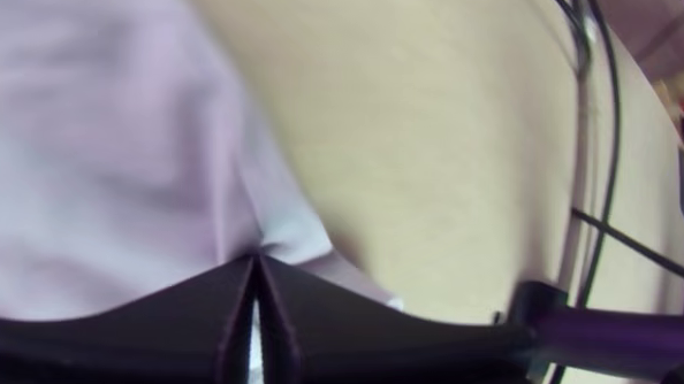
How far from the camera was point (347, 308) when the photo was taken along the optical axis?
6.4cm

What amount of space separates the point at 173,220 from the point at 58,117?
5.0 centimetres

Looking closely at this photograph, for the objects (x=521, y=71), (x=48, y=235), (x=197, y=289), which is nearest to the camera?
(x=197, y=289)

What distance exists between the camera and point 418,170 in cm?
15.5

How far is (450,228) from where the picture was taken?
161mm

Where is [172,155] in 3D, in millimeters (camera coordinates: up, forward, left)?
(11, 114, 52)

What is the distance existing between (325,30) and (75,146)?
0.098 metres

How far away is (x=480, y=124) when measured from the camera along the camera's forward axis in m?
0.174

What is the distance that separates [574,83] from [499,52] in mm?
79

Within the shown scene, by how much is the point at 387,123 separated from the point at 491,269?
0.082m

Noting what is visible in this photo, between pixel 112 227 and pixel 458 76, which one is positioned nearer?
pixel 112 227

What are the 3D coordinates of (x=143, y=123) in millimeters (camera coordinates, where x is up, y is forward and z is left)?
(21, 111, 61)

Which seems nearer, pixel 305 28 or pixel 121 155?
pixel 121 155

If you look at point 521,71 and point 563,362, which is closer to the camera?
point 563,362

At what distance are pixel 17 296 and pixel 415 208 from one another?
0.143 meters

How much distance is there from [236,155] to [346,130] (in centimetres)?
4.2

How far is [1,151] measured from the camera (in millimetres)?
89

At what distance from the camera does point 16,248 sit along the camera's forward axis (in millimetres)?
90

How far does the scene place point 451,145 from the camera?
165 millimetres

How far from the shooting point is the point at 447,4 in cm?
17.4

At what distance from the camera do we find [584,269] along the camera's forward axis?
0.212 metres

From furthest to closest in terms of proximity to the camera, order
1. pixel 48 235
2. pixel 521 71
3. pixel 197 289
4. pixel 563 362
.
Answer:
pixel 521 71 > pixel 563 362 > pixel 48 235 > pixel 197 289

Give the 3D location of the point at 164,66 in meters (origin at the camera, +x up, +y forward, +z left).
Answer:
(0.041, 0.114, 0.056)
